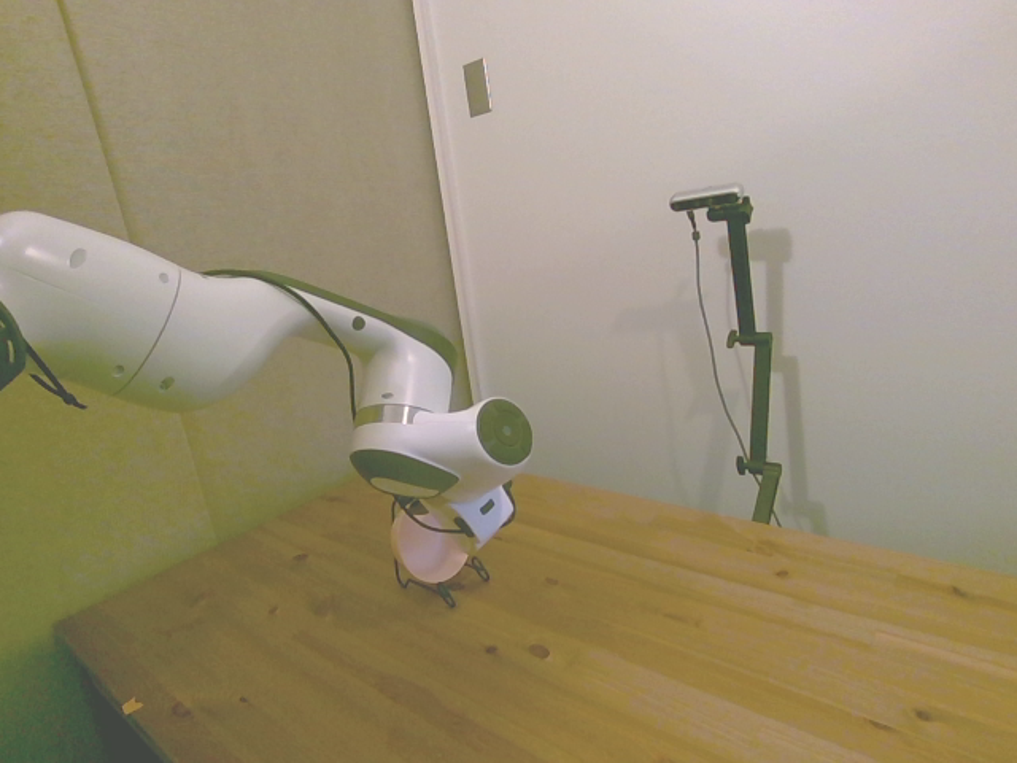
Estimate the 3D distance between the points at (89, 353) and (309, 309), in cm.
18.0
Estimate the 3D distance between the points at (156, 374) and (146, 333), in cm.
3.2
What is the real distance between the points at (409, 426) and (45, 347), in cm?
29.3
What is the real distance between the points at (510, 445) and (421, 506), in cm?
27.5
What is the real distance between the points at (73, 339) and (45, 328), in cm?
1.7
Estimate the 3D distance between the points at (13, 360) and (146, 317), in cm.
8.0
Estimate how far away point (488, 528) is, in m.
0.73
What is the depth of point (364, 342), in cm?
62.4
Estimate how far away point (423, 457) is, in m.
0.60
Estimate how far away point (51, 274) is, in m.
0.39
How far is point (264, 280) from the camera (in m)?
0.53
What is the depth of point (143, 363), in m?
0.44
